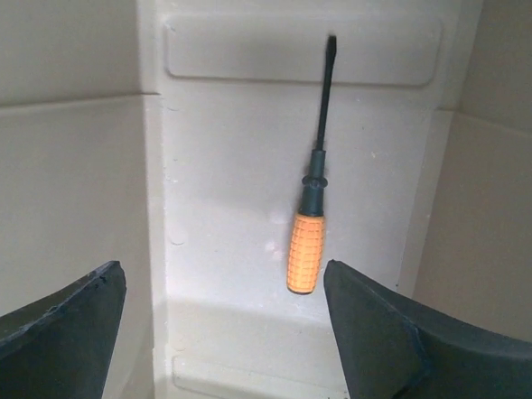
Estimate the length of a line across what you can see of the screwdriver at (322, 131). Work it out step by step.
Physical size ≈ 16.0 cm
Opposite edges: (299, 294), (335, 41)
Size in pixels = √((335 − 299)² + (294 − 41)²) = 256 px
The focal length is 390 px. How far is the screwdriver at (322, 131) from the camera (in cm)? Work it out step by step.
Depth = focal length × physical size / size in pixels = 390 × 16.0 / 256 = 24.4 cm
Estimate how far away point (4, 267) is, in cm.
16.4
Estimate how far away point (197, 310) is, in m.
0.31
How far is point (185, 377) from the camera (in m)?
0.34
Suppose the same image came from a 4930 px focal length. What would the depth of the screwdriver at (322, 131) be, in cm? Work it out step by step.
Depth = focal length × physical size / size in pixels = 4930 × 16.0 / 256 = 308.1 cm
